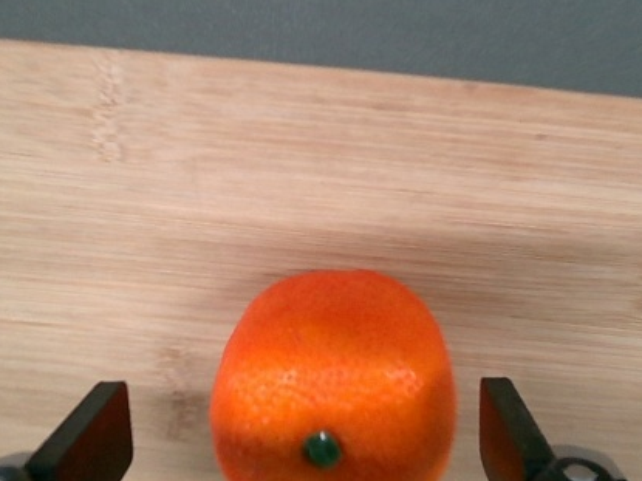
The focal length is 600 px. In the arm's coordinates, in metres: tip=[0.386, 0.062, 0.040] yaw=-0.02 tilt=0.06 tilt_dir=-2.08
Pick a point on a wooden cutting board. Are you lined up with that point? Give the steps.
Wooden cutting board: pixel (70, 215)
Spot straight below the gripper: (307, 418)
Offset right in the image ~ -0.079 m
Offset up in the image ~ 0.051 m
Image right, in the arm's axes = (cos(yaw), sin(yaw)) = (cos(-0.02), sin(-0.02)) = (1.000, -0.020)
Image up, in the arm's axes = (-sin(yaw), cos(yaw)) = (0.020, 1.000)
Move = offset right * image right + offset up * image up = -0.079 * (1.000, -0.020) + 0.051 * (0.020, 1.000) = (-0.078, 0.053) m
New position = tip + move = (0.386, 0.062) + (-0.078, 0.053) = (0.308, 0.115) m
Distance to move = sqrt((-0.078)**2 + 0.053**2) = 0.094 m
Lined up (within 0.02 m)? 0.094 >= 0.02, so no
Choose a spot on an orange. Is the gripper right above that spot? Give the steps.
Orange: pixel (334, 402)
Spot straight below the gripper: (307, 418)
Offset right in the image ~ 0.009 m
Offset up in the image ~ 0.016 m
Image right, in the arm's axes = (cos(yaw), sin(yaw)) = (cos(-0.02), sin(-0.02)) = (1.000, -0.020)
Image up, in the arm's axes = (-sin(yaw), cos(yaw)) = (0.020, 1.000)
Move = offset right * image right + offset up * image up = 0.009 * (1.000, -0.020) + 0.016 * (0.020, 1.000) = (0.009, 0.016) m
New position = tip + move = (0.386, 0.062) + (0.009, 0.016) = (0.395, 0.078) m
Distance to move = sqrt(0.009**2 + 0.016**2) = 0.018 m
Lined up (within 0.02 m)? 0.018 < 0.02, so yes
